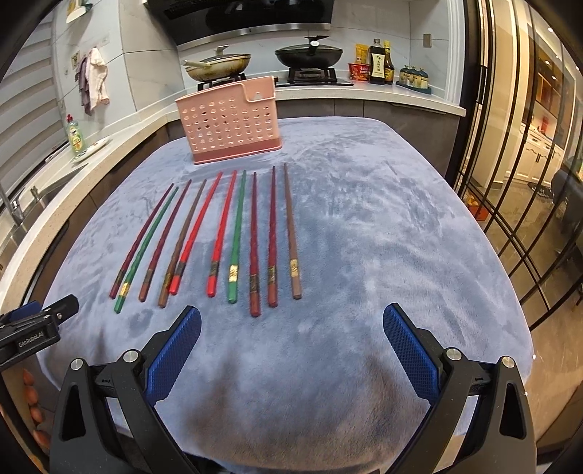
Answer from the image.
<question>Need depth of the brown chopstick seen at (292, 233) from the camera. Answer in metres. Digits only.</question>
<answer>0.241</answer>
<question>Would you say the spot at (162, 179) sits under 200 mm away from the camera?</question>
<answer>No</answer>
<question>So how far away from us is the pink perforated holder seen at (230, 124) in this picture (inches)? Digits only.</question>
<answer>14.1</answer>
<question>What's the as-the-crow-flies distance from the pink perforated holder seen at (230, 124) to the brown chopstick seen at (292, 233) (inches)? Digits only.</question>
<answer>10.4</answer>
